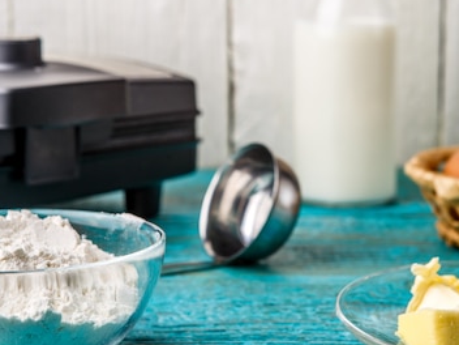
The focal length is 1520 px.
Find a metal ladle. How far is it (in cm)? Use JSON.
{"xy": [245, 211], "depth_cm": 100.3}
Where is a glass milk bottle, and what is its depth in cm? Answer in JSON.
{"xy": [346, 55], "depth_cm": 112.3}
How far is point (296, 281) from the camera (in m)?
0.942
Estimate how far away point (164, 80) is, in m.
1.061
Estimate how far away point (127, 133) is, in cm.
104.0
